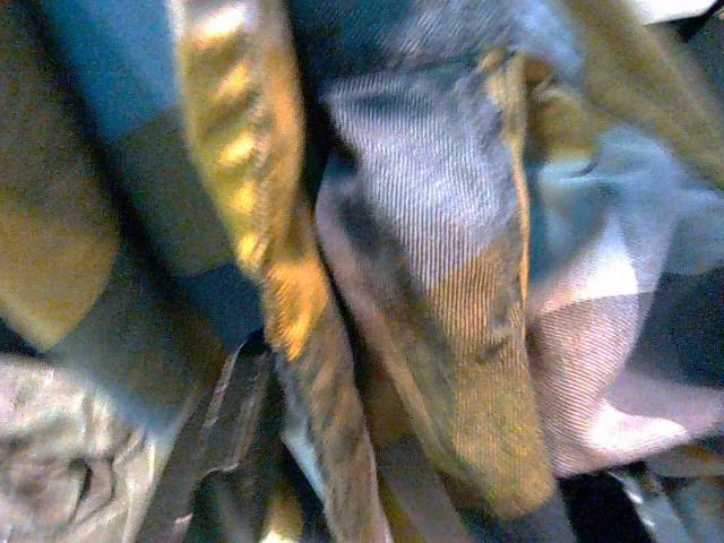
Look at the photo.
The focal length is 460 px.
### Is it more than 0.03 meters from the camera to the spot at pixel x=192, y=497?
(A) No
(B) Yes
(B) Yes

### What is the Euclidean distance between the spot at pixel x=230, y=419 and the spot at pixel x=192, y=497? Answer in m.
0.014 meters

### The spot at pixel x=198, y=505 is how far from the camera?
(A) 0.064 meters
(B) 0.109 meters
(A) 0.064 meters

